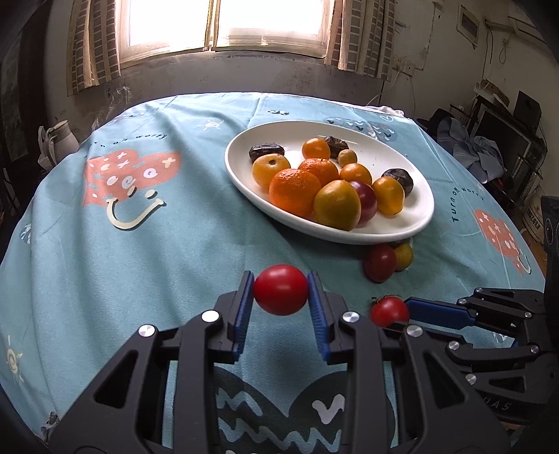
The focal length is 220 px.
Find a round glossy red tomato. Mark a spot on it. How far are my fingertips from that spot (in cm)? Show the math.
Where the fingertips would meet: pixel (279, 277), depth ~ 13.1 cm
Round glossy red tomato: pixel (280, 289), depth ~ 10.4 cm
Ahead = object depth - fingertip depth = 10.4 - 13.1 = -2.7 cm
Right of the fingertips ~ 0.0 cm
Down from the fingertips ~ -0.1 cm
Distance = sqrt(ahead**2 + right**2 + down**2) = sqrt((-2.7)**2 + 0.0**2 + (-0.1)**2) = 2.7 cm
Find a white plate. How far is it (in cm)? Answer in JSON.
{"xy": [377, 156], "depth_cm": 30.7}
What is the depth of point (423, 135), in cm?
43.0
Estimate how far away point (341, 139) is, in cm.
30.5
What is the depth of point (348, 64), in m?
0.676
